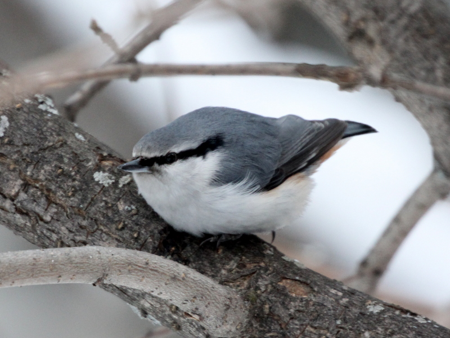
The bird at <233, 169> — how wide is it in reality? roughly 2.4 inches
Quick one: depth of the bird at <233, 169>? roughly 13.4 inches
